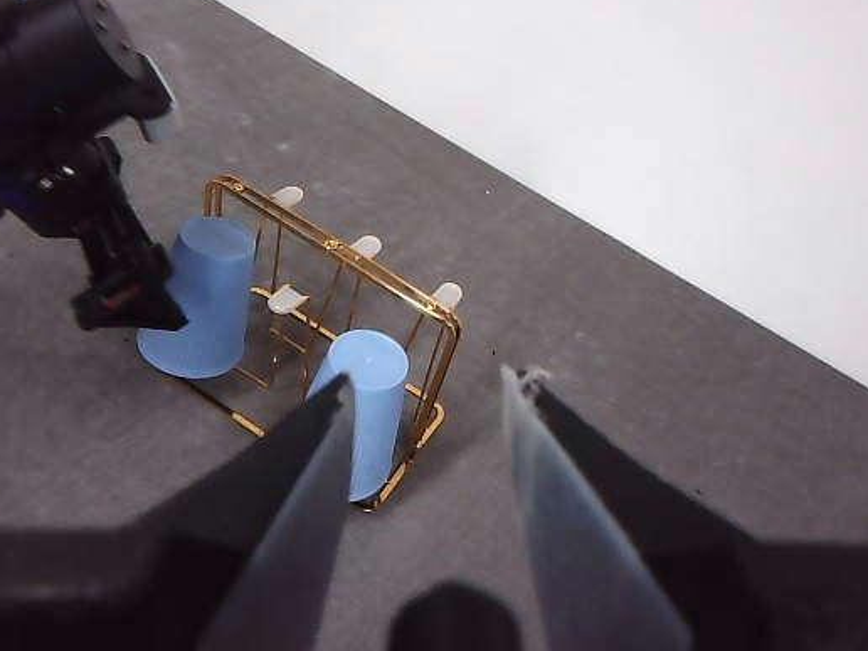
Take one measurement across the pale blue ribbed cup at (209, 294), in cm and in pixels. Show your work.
True span ≈ 12.3 cm
Edges: (177, 376), (239, 222)
Span in pixels = sqrt((239 - 177)^2 + (376 - 222)^2) = 166 px
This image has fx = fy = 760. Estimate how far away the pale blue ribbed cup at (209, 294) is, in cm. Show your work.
Distance from the camera = focal length * true span / span in pixels = 760 * 12.3 / 166 = 56.3 cm
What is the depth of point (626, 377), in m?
0.770
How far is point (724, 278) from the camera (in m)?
0.896
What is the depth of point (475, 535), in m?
0.599
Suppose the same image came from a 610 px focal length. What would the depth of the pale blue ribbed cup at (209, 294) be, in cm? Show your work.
Distance from the camera = focal length * true span / span in pixels = 610 * 12.3 / 166 = 45.2 cm
